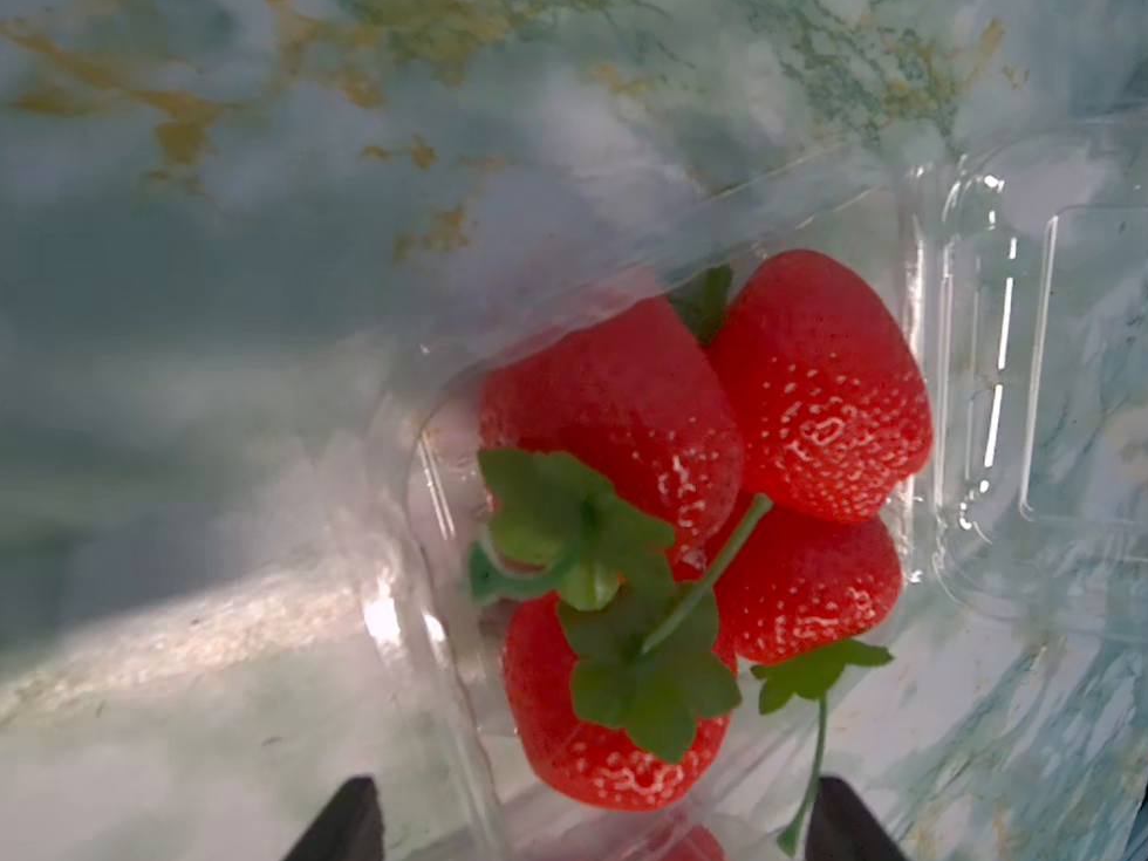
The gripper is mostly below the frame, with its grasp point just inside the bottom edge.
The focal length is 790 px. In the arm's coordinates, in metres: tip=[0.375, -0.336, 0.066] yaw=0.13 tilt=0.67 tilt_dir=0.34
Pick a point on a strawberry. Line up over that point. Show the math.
Strawberry: at (812, 356)
Where the gripper would land: (400, 619)
Error right in the image ≈ 0.060 m
Error up in the image ≈ 0.040 m
Image right, in the arm's axes = (cos(yaw), sin(yaw)) = (cos(0.13), sin(0.13)) = (0.992, 0.130)
Image up, in the arm's axes = (-sin(yaw), cos(yaw)) = (-0.130, 0.992)
Move = error right * image right + error up * image up = 0.060 * (0.992, 0.130) + 0.040 * (-0.130, 0.992) = (0.054, 0.047) m
Goal = tip + move = (0.375, -0.336) + (0.054, 0.047) = (0.429, -0.289) m
Distance to move = sqrt(0.054^2 + 0.047^2) = 0.072 m
Lined up to begin with (within 0.02 m)? 0.072 >= 0.02, so no
